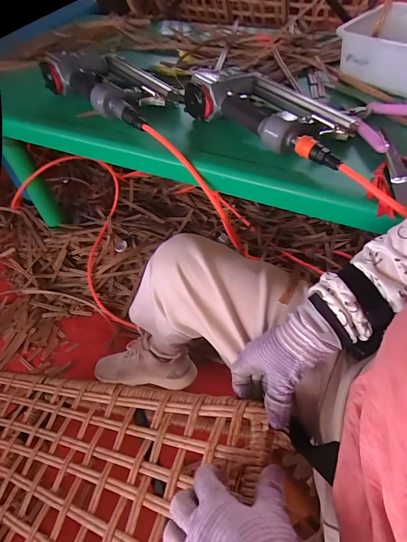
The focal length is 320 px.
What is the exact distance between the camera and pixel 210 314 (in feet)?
1.309

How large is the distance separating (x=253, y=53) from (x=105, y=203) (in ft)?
2.239

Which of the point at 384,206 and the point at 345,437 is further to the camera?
the point at 384,206

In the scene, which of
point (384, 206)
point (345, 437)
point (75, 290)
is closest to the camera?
point (345, 437)

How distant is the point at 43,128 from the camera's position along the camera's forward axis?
1.823ft

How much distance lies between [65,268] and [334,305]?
852 mm

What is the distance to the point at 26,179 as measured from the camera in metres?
0.871

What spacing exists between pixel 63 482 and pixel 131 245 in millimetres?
698

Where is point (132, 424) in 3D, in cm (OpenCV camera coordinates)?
(-9.0, 19.4, 39.8)

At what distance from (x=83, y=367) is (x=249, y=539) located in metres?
0.674

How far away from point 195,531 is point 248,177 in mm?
399

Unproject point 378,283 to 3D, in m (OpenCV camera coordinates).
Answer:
(0.162, 0.012, 0.293)

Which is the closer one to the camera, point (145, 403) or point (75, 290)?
point (145, 403)

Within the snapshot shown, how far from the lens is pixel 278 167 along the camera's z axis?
1.479 ft

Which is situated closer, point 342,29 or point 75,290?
point 342,29

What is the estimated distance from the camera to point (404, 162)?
0.434 meters

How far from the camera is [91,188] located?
121.0 cm

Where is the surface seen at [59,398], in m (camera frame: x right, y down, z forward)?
(-0.231, 0.205, 0.507)

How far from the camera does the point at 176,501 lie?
0.268m

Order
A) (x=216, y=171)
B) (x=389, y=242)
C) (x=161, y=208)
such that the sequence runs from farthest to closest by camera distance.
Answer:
1. (x=161, y=208)
2. (x=216, y=171)
3. (x=389, y=242)

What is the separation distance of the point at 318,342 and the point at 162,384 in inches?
19.65

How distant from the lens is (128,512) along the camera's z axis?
32.7 centimetres

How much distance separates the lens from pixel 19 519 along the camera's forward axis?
0.392m
